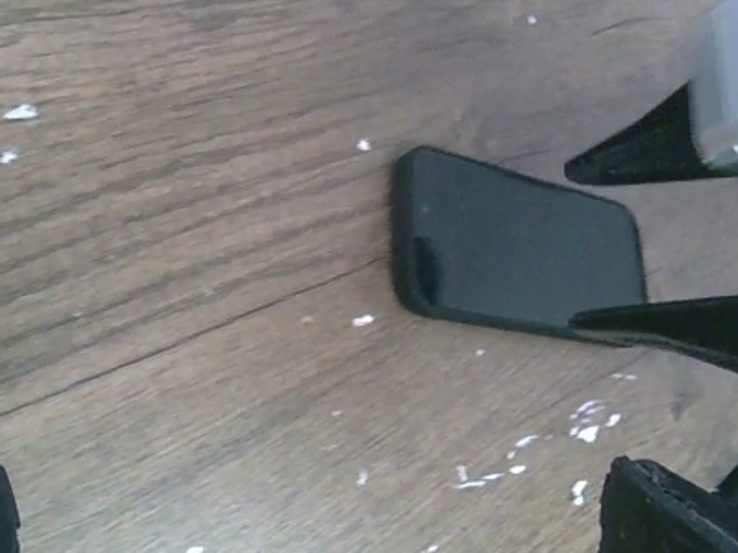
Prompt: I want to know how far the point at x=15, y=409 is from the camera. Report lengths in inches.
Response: Roughly 8.4 in.

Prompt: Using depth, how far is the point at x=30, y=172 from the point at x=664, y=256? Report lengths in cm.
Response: Roughly 33.6 cm.

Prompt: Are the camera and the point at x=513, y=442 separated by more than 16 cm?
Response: Yes.

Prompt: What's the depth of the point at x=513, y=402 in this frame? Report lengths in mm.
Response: Roughly 329 mm.

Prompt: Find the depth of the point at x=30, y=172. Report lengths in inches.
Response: Roughly 9.1 in.

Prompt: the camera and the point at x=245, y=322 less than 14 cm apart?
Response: No.

